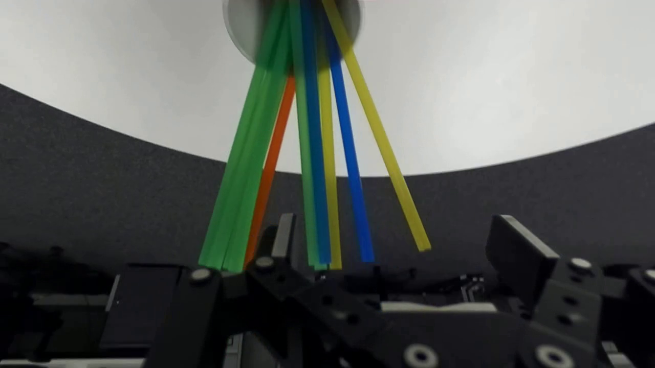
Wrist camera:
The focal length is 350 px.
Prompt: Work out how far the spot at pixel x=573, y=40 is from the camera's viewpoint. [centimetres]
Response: 36.0 centimetres

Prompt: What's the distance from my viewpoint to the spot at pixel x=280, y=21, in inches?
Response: 10.0 inches

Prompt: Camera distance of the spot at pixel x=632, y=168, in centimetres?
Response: 188.1 centimetres

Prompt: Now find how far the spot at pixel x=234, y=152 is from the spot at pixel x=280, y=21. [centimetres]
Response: 10.3 centimetres

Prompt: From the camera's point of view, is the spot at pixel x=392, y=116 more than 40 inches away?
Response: no

